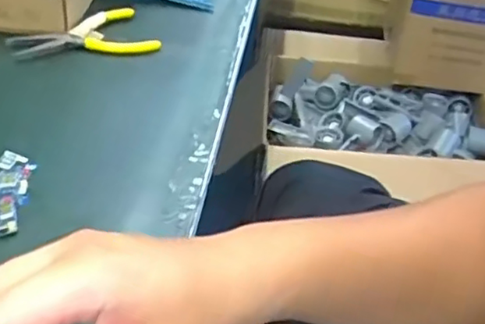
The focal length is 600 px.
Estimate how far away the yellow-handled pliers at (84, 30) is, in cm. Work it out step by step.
Edges: (6, 45), (159, 40)
True size across the view ≈ 17.1 cm
Apparent size = √((159 − 6)² + (45 − 40)²) = 153 px
Distance = focal length × true size ÷ apparent size = 600 × 17.1 ÷ 153 = 67.1 cm
